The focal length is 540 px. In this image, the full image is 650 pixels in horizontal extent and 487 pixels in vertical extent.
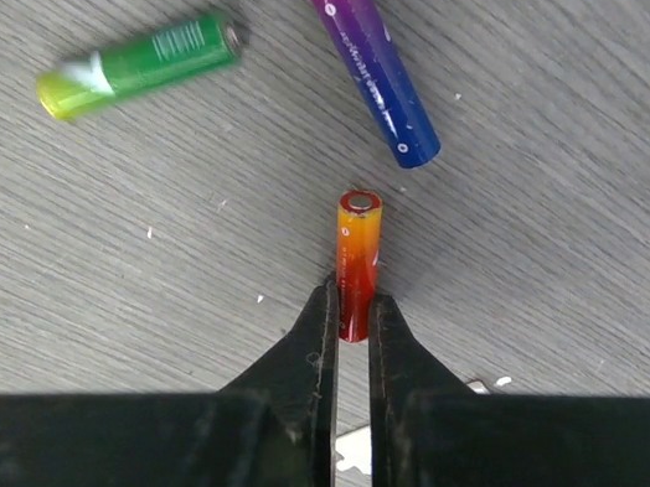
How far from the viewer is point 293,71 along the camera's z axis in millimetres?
114

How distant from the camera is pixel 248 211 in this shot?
13.7 centimetres

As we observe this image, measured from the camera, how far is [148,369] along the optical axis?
0.587 ft

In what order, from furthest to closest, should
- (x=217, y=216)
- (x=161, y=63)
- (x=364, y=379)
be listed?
(x=217, y=216) > (x=161, y=63) > (x=364, y=379)

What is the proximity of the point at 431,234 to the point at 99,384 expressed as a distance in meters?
0.12

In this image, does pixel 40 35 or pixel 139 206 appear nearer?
pixel 40 35

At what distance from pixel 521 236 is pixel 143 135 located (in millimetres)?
95

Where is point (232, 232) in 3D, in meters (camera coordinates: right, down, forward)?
(-0.024, -0.003, 0.141)

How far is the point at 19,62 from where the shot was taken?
120mm

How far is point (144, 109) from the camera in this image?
0.12 metres

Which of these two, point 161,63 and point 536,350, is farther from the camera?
point 536,350

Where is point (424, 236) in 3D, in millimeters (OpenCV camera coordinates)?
(26, -2, 136)

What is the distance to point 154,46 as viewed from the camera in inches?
4.26

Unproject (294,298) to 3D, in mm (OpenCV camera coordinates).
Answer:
(-8, 15, 153)

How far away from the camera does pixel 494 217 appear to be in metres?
0.13

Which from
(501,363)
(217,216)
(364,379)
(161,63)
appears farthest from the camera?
(501,363)

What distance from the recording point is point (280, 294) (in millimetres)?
153

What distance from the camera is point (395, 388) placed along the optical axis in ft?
0.26

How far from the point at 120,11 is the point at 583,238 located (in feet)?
0.39

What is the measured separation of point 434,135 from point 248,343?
90mm

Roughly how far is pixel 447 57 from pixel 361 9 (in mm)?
22

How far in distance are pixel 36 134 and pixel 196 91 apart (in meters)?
0.04
